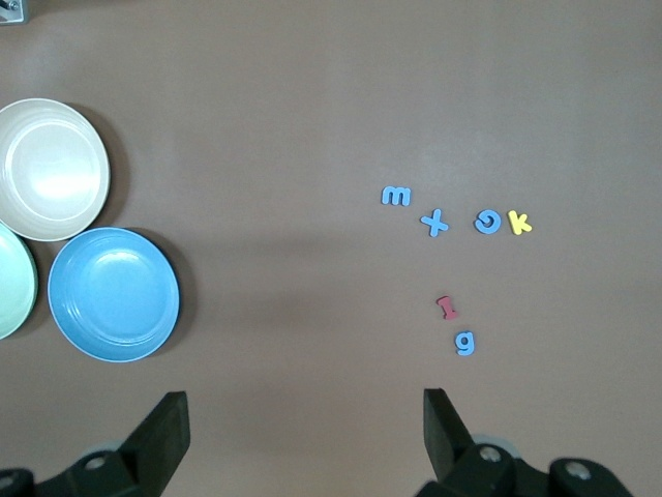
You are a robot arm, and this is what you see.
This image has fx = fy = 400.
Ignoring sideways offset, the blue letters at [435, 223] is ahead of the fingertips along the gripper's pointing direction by 0.385 meters.
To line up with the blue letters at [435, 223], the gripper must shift right.
